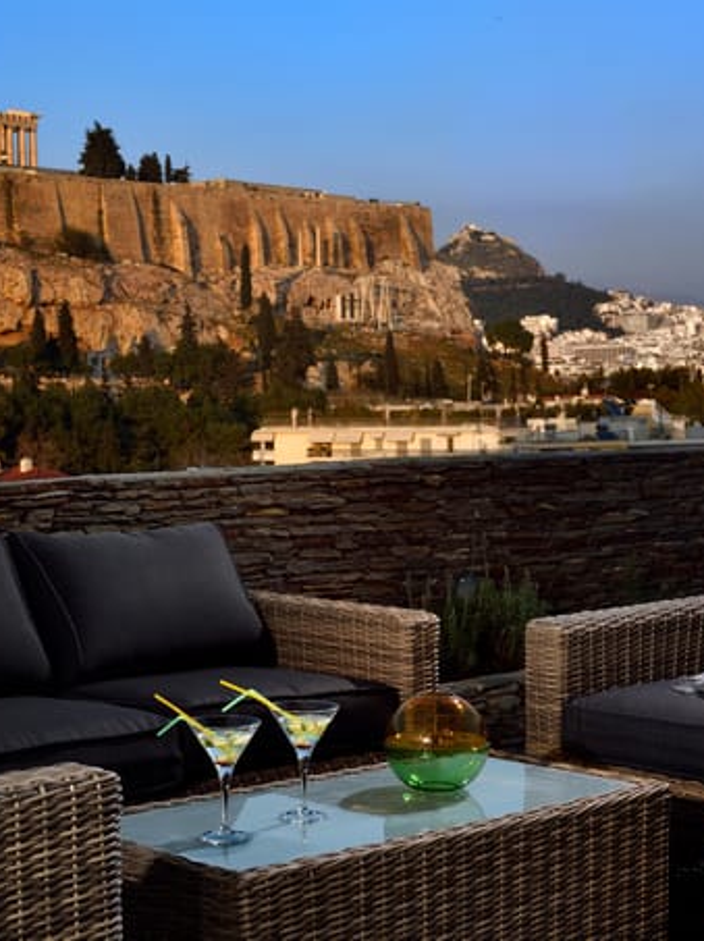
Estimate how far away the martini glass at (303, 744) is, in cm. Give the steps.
Edges: (305, 703), (305, 824)
Actual size ≈ 18.9 cm
Size in pixels = 824 - 703 = 121 px
Focal length ≈ 1800 px
Distance = focal length × actual size / size in pixels = 1800 × 18.9 / 121 = 281.2 cm
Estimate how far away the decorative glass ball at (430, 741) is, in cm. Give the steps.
Edges: (384, 743), (489, 743)
Actual size ≈ 17.4 cm
Size in pixels = 489 - 384 = 105 px
Distance = focal length × actual size / size in pixels = 1800 × 17.4 / 105 = 298.3 cm
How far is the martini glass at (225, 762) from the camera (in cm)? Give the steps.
Edges: (226, 718), (222, 846)
Actual size ≈ 19.1 cm
Size in pixels = √((226 - 222)² + (846 - 718)²) = 128 px
Distance = focal length × actual size / size in pixels = 1800 × 19.1 / 128 = 268.6 cm
